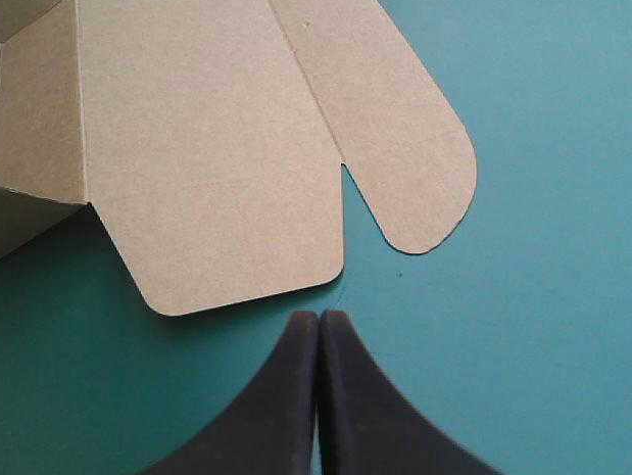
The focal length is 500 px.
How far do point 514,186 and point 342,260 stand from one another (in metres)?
0.138

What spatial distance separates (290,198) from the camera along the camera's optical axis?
0.360 m

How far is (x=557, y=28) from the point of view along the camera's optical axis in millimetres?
462

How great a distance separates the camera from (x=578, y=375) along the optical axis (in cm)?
29.1

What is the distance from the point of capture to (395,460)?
6.6 cm

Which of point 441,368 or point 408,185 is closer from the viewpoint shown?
point 441,368

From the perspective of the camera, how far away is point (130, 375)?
0.306m

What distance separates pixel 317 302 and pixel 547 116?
242 millimetres

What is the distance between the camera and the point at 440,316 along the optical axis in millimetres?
315

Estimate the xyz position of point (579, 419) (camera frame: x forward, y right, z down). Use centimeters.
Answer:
(27.9, 14.1, 9.7)

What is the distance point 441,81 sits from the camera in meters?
0.432

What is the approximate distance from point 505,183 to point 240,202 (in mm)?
192

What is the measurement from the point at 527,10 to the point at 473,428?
0.395 metres

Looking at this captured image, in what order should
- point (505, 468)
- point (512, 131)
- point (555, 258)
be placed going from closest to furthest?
1. point (505, 468)
2. point (555, 258)
3. point (512, 131)

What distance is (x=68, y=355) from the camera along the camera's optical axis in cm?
31.4

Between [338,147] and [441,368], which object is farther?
[338,147]

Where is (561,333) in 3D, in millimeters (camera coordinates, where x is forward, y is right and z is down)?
(305, 145, 56)

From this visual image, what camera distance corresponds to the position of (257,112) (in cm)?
39.6

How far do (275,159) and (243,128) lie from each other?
38 mm

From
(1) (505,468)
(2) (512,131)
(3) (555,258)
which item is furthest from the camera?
(2) (512,131)

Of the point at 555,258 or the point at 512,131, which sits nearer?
the point at 555,258

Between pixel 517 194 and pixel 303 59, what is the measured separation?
20.9cm

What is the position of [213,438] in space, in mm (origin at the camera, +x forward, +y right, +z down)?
(70, -14, 27)
